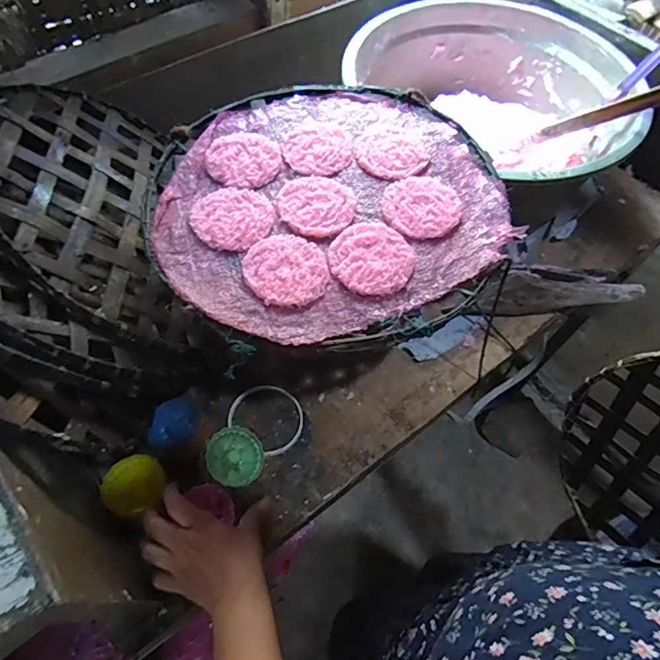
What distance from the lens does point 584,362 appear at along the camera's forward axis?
1.188 metres

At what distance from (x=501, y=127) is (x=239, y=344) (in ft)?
2.187

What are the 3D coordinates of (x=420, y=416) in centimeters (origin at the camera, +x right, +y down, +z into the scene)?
(11.4, 10.9, 58.8)

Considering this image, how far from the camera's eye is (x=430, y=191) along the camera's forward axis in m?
0.476

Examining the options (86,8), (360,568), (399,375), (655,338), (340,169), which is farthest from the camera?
(360,568)

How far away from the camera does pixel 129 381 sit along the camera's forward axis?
43.8 cm

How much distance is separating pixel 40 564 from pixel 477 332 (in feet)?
1.775

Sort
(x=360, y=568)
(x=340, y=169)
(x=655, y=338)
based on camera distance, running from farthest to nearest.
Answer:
(x=360, y=568), (x=655, y=338), (x=340, y=169)

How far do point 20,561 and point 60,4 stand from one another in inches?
29.39

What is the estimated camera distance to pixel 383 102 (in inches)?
21.78

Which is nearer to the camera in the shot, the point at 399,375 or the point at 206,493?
the point at 206,493

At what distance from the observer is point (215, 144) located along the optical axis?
1.657 ft

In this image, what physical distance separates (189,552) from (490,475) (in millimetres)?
1053

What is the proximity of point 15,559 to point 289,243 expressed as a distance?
0.312 m

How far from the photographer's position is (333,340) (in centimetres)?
39.3

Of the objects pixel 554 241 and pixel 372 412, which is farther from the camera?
pixel 554 241

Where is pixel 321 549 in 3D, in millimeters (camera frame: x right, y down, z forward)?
(-21, 552, 1178)

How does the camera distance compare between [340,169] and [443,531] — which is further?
[443,531]

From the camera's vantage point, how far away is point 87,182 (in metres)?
0.505

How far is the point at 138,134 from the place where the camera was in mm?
623

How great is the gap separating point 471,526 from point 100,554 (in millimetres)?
1074

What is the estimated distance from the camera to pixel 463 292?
1.377 feet

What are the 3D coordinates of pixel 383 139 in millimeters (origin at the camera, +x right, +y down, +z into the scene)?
(59, -210, 517)
